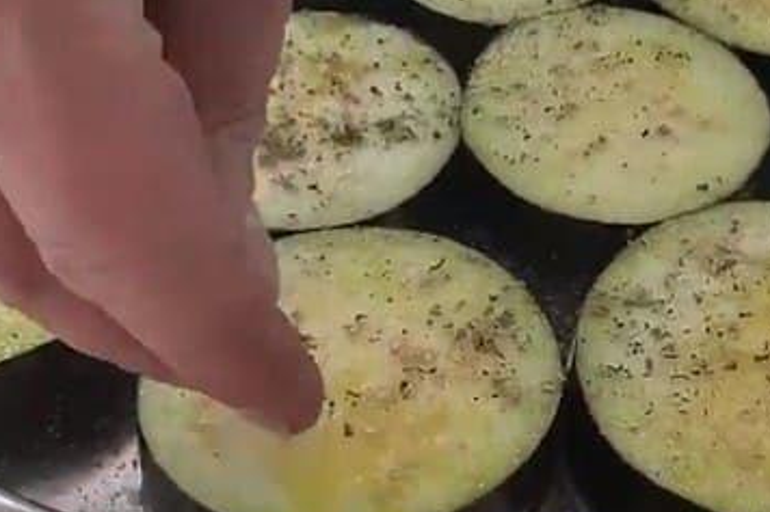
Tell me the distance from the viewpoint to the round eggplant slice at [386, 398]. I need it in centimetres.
49.3cm
